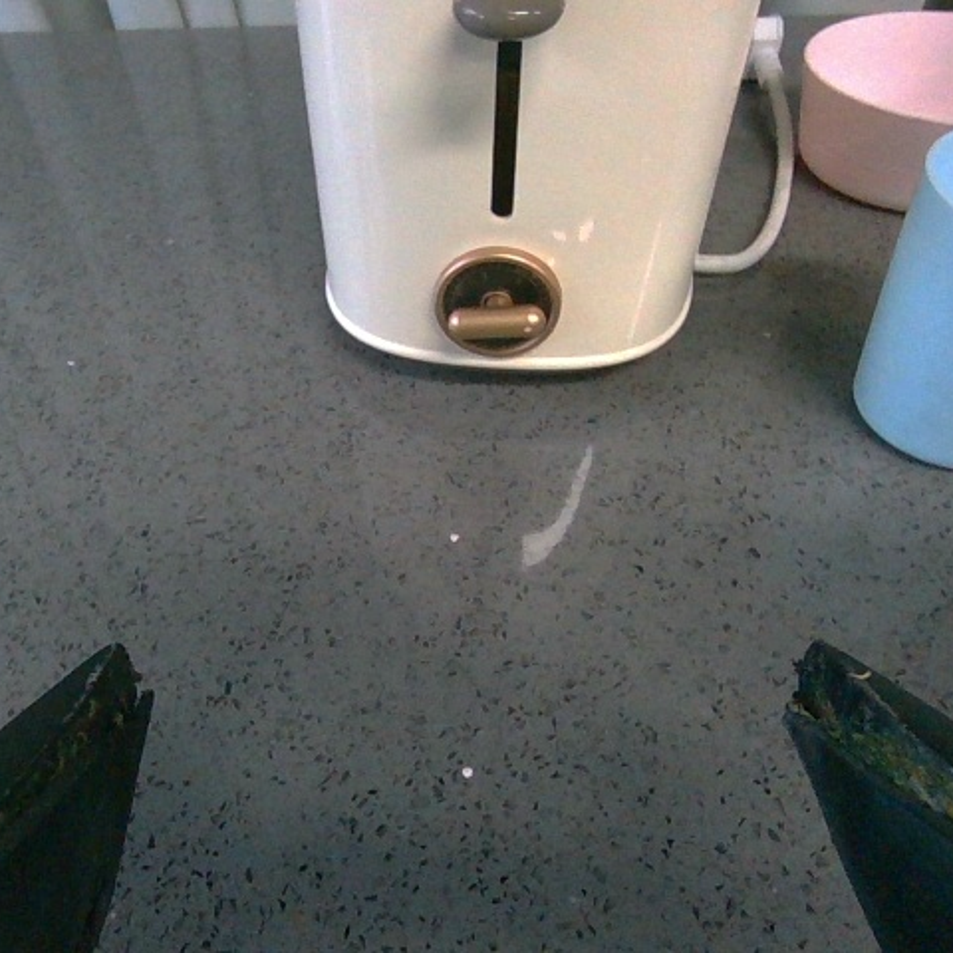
**Question:** Moving the cup the greatest distance sideways to touch a side border, which border, left or right, would it touch?
**Answer:** left

**Question:** After a quarter turn to the left, which edge would the cup be closer to, the bottom or top?
**Answer:** top

